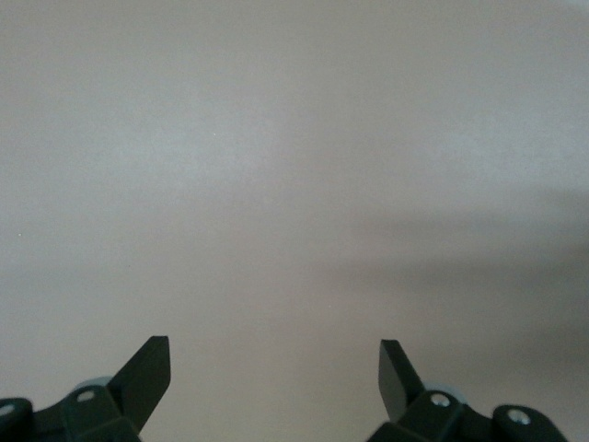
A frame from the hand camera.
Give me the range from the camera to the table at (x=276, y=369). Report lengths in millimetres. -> Estimated at 619 millimetres.
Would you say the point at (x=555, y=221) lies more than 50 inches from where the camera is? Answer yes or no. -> no
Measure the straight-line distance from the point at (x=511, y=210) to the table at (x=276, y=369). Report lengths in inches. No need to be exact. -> That's roughly 19 inches.
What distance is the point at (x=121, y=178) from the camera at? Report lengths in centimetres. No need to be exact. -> 59 centimetres, roughly.
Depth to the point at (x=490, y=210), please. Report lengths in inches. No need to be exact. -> Maybe 23 inches.
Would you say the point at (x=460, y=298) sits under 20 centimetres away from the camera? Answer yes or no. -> no
